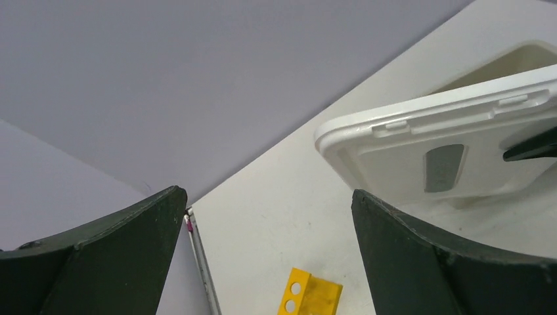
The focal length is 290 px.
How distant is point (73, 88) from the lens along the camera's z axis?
0.552m

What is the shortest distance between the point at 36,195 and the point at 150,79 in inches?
11.96

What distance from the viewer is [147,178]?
767 mm

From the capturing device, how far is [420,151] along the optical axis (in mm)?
246

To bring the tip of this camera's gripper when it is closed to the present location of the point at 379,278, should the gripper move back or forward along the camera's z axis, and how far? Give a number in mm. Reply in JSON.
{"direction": "back", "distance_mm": 42}

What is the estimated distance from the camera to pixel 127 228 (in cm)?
9.3

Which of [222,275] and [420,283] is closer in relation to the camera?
[420,283]

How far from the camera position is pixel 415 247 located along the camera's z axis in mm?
79

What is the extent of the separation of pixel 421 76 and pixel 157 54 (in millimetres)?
654

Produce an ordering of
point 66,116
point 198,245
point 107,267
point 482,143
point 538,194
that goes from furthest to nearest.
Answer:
point 198,245
point 66,116
point 538,194
point 482,143
point 107,267

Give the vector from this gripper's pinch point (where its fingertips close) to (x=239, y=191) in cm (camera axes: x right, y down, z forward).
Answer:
(-10.5, 7.2, 68.6)

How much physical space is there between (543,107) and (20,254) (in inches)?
10.78

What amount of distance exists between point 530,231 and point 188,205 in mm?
826

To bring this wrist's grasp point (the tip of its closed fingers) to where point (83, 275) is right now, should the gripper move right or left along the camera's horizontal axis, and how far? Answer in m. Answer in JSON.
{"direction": "left", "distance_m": 0.044}

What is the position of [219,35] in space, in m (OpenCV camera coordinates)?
(-0.121, -0.267, 0.600)

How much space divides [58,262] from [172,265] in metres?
0.724

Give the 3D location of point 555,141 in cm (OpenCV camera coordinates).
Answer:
(21.6, -1.5, 21.8)

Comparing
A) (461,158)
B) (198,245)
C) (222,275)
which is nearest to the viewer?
(461,158)

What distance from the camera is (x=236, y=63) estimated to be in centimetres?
65.7

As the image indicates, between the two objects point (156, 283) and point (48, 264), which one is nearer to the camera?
point (48, 264)

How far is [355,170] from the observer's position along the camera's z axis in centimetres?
27.9

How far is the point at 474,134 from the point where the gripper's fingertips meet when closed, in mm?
181

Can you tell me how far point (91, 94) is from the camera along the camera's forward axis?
0.573 m

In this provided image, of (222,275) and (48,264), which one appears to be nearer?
(48,264)

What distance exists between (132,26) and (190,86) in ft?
0.536

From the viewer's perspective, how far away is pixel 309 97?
2.662ft

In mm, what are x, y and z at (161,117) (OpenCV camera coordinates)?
(-273, -104, 669)
